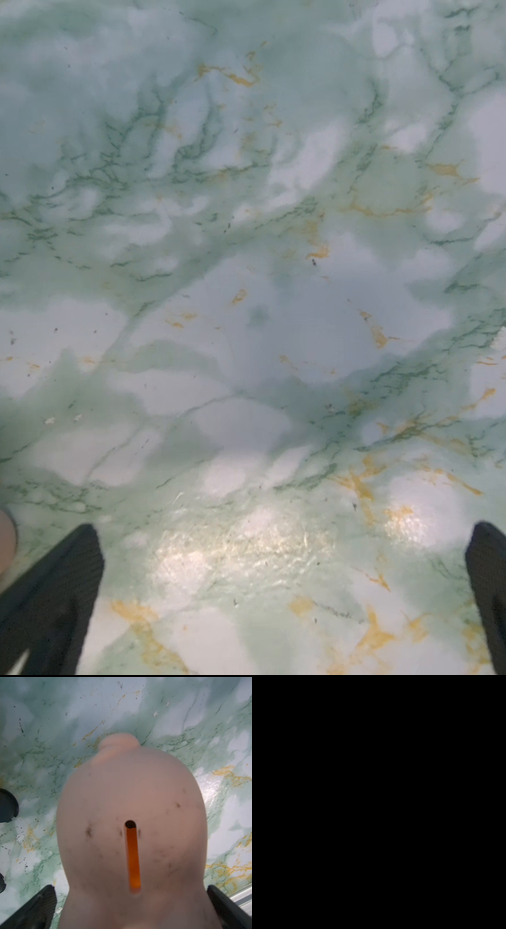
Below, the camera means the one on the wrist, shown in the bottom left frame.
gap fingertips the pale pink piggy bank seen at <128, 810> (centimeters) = 6
